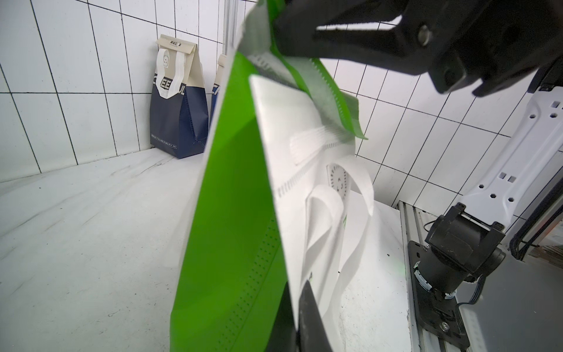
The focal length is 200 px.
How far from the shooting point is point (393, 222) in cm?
52.0

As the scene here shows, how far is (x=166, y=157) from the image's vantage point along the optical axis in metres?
0.530

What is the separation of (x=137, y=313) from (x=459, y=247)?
443 millimetres

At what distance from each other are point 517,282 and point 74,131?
1.030m

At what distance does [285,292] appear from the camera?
83mm

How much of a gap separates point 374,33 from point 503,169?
34.4 cm

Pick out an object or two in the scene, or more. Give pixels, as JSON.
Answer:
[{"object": "bag", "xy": [231, 213]}]

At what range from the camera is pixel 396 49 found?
0.294 feet

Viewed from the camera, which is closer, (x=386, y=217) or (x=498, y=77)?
(x=498, y=77)

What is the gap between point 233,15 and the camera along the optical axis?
664mm

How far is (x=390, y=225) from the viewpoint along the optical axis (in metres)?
0.506

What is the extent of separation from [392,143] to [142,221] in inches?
24.90

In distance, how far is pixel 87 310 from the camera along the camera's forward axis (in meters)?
0.219

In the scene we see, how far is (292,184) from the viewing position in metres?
0.081

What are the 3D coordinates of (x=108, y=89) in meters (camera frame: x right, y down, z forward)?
(-0.435, -0.195, 0.468)

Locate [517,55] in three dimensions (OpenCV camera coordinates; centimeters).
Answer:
(9.1, -4.6, 8.0)

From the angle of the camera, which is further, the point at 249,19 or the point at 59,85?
the point at 59,85

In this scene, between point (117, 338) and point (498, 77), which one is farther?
point (117, 338)
